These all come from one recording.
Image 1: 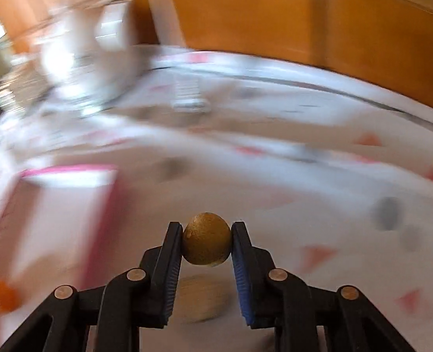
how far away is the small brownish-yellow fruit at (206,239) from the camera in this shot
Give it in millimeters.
The small brownish-yellow fruit at (206,239) has a depth from the camera of 104 mm.
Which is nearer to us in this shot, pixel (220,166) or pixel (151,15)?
Checking pixel (220,166) against pixel (151,15), the one with less depth is pixel (220,166).
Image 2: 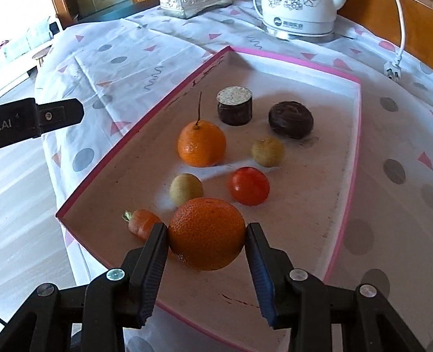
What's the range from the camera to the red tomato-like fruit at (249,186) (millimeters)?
The range from the camera to the red tomato-like fruit at (249,186) is 172 mm.
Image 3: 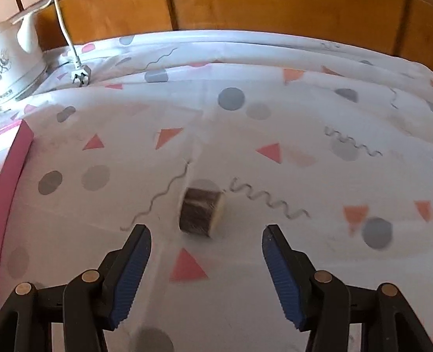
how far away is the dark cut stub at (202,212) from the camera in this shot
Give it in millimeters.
The range from the camera to the dark cut stub at (202,212) is 155 mm.
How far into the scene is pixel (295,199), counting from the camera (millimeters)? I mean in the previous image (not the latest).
Pixel (295,199) lies at roughly 186 mm from the camera.
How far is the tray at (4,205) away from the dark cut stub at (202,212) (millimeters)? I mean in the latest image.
The vector from the tray at (4,205) to the dark cut stub at (202,212) has a length of 210 mm.
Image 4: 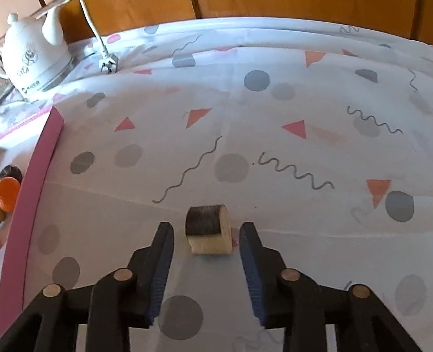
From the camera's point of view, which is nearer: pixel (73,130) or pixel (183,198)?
Of pixel (73,130) and pixel (183,198), the shallower in depth is pixel (183,198).
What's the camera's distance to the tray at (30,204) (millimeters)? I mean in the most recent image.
Along the camera's viewing axis, the tray at (30,204) is 193 mm out.
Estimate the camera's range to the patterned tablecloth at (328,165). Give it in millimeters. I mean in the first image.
The depth of the patterned tablecloth at (328,165) is 201 mm.
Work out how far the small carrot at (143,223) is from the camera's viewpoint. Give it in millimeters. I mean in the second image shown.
Along the camera's viewing axis, the small carrot at (143,223) is 160 mm out.
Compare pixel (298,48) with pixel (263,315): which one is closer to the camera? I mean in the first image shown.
When pixel (298,48) and pixel (263,315) are compared by distance to the camera, the closer is pixel (263,315).
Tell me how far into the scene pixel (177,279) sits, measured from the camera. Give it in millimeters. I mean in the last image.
The camera is separated from pixel (177,279) by 154 mm.
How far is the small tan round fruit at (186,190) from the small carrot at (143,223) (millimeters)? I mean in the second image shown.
The actual distance between the small tan round fruit at (186,190) and the small carrot at (143,223) is close to 39 mm.
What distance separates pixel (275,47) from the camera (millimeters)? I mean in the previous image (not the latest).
The camera sees pixel (275,47) at a depth of 304 mm.
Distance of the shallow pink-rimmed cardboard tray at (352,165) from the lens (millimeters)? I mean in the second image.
The camera sees the shallow pink-rimmed cardboard tray at (352,165) at a depth of 170 mm.
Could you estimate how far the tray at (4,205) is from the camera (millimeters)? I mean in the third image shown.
The camera sees the tray at (4,205) at a depth of 176 mm.
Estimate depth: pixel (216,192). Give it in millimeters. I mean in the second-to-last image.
The camera's distance to pixel (216,192) comes out to 165 mm.
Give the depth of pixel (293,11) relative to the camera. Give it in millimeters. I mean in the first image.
The photo places pixel (293,11) at a depth of 233 mm.
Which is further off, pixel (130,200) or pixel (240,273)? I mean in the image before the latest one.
In terms of distance to the camera, between pixel (130,200) and pixel (240,273) the larger belongs to pixel (130,200).
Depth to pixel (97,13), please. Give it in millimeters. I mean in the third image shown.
Along the camera's viewing axis, pixel (97,13) is 333 mm out.
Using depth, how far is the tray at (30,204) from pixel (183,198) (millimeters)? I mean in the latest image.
The vector from the tray at (30,204) to pixel (183,198) has a length of 164 mm.
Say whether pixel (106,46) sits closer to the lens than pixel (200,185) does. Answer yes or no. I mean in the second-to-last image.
no
